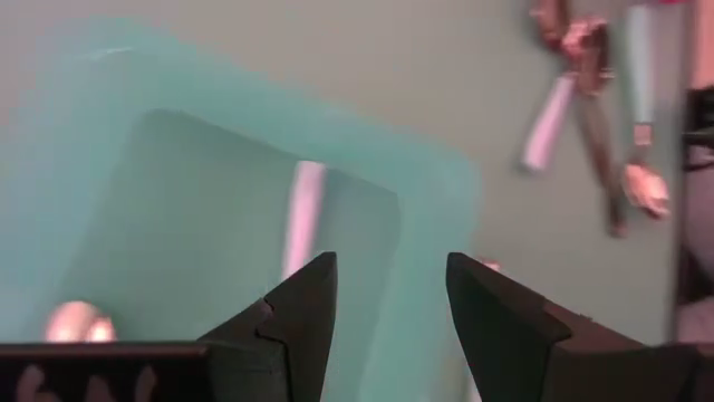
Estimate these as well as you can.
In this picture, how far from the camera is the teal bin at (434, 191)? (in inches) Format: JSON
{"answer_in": 9.7}
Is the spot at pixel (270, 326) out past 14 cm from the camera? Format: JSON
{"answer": false}
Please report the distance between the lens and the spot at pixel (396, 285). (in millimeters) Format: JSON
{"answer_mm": 229}
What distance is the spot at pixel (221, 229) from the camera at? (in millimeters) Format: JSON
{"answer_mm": 202}
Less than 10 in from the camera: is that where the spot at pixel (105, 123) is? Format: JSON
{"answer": true}
